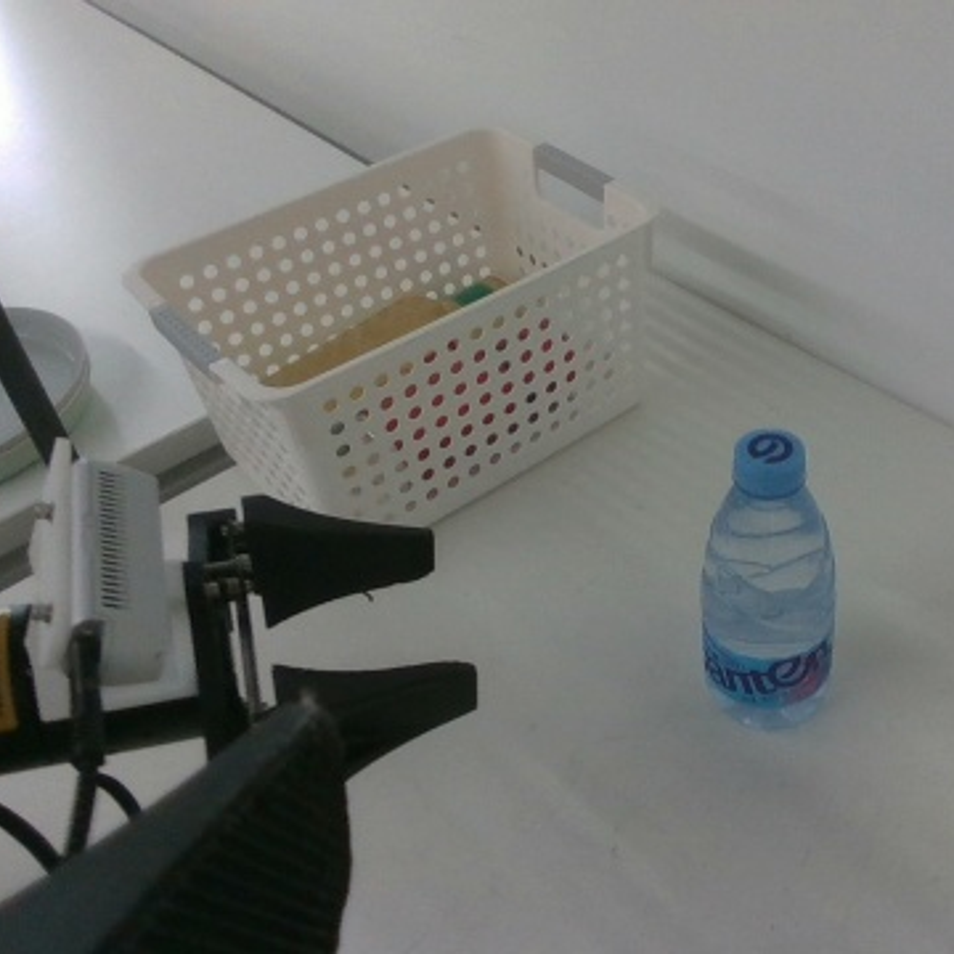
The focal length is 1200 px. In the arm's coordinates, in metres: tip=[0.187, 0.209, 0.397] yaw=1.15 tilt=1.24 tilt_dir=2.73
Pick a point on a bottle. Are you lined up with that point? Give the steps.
Bottle: pixel (767, 581)
Going straight down, the gripper lands: below the picture
Offset right in the picture ≈ 0.036 m
Offset up in the picture ≈ 0.307 m
Picture right, in the arm's axes = (cos(yaw), sin(yaw)) = (cos(1.15), sin(1.15)) = (0.408, 0.913)
Picture up, in the arm's axes = (-sin(yaw), cos(yaw)) = (-0.913, 0.408)
Move = offset right × picture right + offset up × picture up = 0.036 × (0.408, 0.913) + 0.307 × (-0.913, 0.408) = (-0.266, 0.158) m
Goal = tip + move = (0.187, 0.209) + (-0.266, 0.158) = (-0.079, 0.367) m
Distance to move = √((-0.266)² + 0.158²) = 0.309 m
Lined up (within 0.02 m)? 0.309 ≥ 0.02, so no
